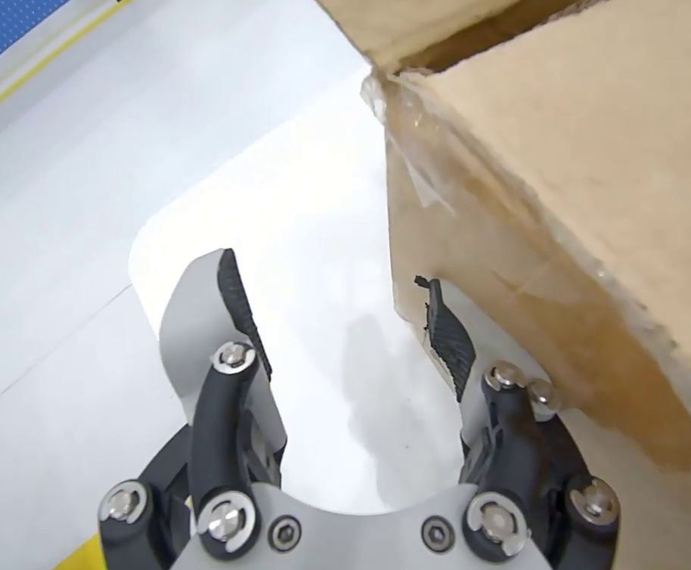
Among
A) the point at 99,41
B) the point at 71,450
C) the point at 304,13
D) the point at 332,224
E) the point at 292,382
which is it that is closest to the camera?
the point at 292,382

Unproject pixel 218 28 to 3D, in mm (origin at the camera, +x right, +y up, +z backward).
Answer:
(-569, 1142, -1574)

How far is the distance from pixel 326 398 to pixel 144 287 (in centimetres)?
18.3

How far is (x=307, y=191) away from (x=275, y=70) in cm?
133.5

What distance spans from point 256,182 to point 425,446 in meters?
0.249

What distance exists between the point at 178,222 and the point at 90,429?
3.366 feet

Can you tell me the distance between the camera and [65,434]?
1.044m

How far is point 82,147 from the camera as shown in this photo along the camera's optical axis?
4.937 ft

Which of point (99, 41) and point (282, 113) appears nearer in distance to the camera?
point (282, 113)

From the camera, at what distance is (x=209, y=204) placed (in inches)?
12.75

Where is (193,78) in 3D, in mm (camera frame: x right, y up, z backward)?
(-634, 858, -1486)

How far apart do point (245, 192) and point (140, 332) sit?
0.973 metres

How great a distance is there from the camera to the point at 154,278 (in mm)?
306

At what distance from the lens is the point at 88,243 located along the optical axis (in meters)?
1.291

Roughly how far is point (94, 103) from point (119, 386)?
1.320 m

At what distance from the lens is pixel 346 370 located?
24.3 centimetres

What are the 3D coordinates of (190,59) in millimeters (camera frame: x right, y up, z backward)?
(-669, 974, -1538)

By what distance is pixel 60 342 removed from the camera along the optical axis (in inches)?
45.83

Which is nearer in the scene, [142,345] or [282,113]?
[142,345]

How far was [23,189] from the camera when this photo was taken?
150.5 centimetres

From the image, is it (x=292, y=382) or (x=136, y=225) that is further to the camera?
(x=136, y=225)

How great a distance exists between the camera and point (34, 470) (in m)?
1.024

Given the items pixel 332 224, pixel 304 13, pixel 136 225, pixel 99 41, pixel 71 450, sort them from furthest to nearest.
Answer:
1. pixel 99 41
2. pixel 304 13
3. pixel 136 225
4. pixel 71 450
5. pixel 332 224
